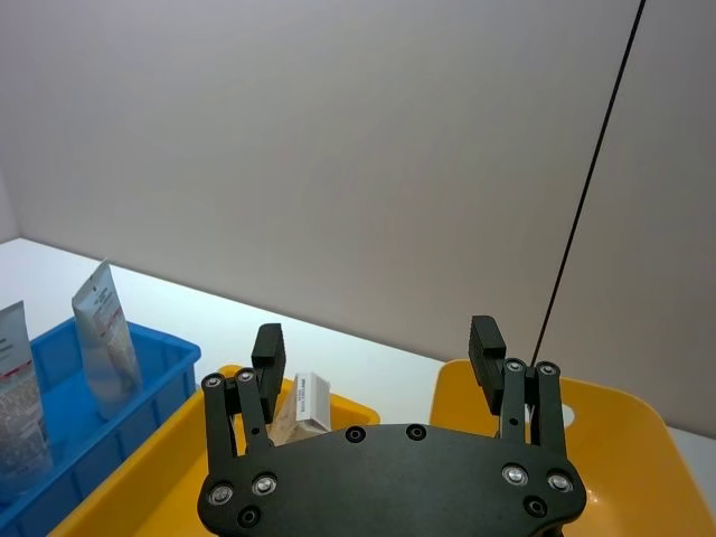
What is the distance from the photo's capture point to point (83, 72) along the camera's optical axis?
61.9 centimetres

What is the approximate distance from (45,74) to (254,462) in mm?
767

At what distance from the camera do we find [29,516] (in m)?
0.324

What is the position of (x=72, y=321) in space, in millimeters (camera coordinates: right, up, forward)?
(-337, -63, 511)

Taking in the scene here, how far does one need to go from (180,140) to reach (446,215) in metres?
0.383

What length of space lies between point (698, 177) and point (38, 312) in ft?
2.738

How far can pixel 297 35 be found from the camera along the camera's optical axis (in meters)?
0.494

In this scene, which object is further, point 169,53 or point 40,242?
point 40,242

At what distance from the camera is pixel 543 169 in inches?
18.32

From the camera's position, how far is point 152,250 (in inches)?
28.62

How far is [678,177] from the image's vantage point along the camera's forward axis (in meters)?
0.422

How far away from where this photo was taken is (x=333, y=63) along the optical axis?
0.494m

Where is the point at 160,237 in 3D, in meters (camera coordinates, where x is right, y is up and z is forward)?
(-0.322, 0.049, 0.708)

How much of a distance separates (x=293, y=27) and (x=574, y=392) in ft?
1.600

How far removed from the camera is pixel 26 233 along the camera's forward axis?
82.1 cm

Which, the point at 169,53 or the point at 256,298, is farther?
the point at 256,298

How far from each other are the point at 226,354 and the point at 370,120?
0.355 m

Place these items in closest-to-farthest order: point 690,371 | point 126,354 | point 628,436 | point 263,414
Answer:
point 263,414, point 628,436, point 126,354, point 690,371

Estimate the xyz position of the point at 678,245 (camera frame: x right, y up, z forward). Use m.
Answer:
(0.329, 0.023, 0.449)

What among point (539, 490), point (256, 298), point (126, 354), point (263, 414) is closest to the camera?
point (539, 490)

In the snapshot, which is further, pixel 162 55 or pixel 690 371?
pixel 162 55

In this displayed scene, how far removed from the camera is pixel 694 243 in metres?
0.442

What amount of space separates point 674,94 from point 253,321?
0.569m
